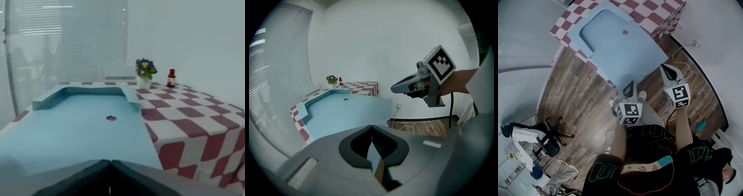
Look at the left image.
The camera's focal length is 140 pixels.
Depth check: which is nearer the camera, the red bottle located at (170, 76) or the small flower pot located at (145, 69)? small flower pot
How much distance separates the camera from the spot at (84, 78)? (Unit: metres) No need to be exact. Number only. 1.20
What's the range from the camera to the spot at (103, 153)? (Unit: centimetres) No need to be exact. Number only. 23
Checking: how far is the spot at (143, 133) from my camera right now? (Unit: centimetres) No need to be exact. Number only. 30
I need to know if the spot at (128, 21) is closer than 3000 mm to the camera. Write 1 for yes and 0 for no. 1
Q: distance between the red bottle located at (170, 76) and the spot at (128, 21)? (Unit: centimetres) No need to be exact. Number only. 71
